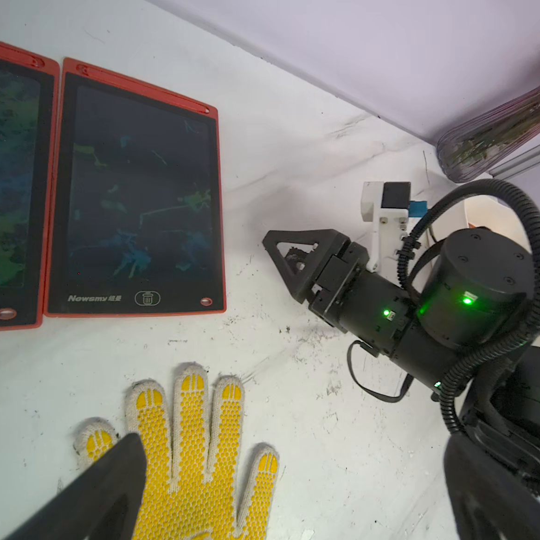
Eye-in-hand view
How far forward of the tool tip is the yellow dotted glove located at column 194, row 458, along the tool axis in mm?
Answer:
Around 106 mm to go.
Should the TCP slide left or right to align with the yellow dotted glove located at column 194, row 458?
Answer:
Left.
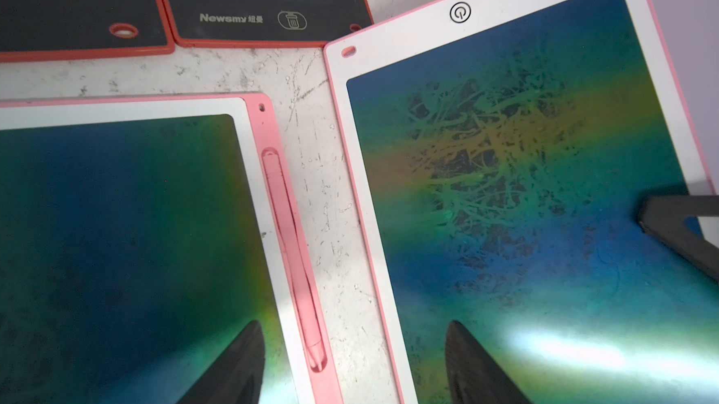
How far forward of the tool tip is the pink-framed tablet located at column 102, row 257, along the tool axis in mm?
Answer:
Around 32 mm to go.
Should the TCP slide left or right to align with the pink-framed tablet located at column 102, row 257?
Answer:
Left.
